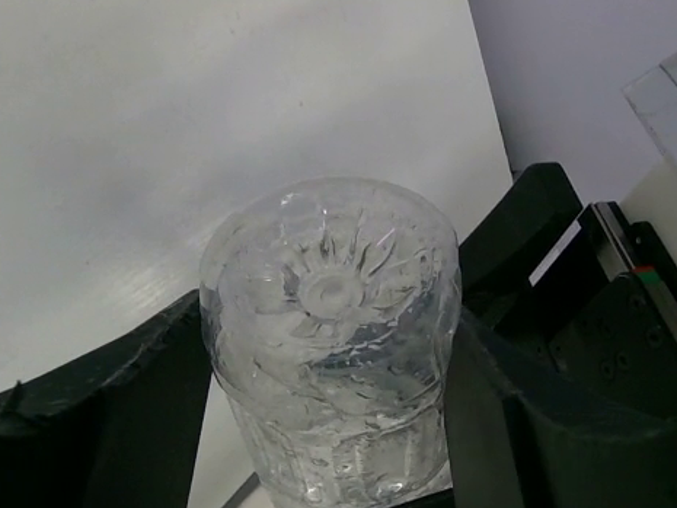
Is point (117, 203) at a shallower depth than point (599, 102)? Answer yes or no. yes
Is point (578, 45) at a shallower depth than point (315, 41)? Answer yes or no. no
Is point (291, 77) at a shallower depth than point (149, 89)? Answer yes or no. no
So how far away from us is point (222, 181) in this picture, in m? 0.434 m
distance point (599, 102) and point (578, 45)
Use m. 0.072 m
